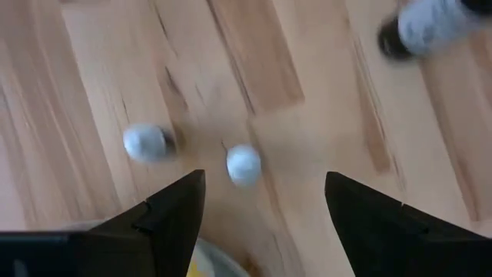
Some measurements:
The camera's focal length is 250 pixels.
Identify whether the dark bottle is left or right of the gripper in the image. Should be right.
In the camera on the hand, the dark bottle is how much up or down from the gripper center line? Move 2.8 in up.
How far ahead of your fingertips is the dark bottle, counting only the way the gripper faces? Close to 1.9 in.
